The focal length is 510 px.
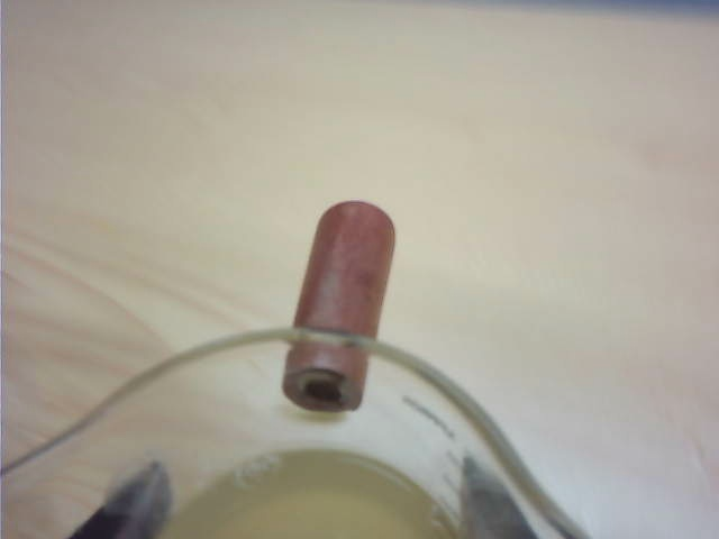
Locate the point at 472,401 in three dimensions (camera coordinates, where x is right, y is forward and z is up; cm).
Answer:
(3.5, 16.6, -4.3)

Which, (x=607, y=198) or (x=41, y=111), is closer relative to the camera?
(x=607, y=198)

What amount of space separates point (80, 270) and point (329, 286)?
6.71 inches

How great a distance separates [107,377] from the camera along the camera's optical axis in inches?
7.23

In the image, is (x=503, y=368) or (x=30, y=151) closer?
(x=503, y=368)

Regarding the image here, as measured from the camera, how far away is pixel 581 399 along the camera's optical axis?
0.167m

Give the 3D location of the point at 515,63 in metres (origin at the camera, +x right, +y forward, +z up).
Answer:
(0.094, 0.325, 0.130)

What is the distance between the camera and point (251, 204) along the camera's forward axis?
0.244 metres

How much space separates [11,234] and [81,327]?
0.078m

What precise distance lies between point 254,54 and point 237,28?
2.04 inches

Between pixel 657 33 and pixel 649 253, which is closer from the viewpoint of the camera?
pixel 649 253

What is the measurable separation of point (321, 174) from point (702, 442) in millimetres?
189

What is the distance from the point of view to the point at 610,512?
14.4 centimetres

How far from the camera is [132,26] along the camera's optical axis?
41.1 centimetres

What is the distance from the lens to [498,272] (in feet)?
0.673

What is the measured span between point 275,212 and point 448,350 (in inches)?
4.22

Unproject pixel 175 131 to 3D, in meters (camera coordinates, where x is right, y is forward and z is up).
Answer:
(-0.109, 0.294, 0.078)

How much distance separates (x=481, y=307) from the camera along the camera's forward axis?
194 millimetres

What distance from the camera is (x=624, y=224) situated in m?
0.219

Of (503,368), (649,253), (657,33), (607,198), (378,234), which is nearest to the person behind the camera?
(378,234)

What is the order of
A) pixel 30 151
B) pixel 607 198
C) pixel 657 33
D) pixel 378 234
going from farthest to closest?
pixel 657 33 → pixel 30 151 → pixel 607 198 → pixel 378 234

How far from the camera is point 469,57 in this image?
0.335 metres

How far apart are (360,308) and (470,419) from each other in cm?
8.4
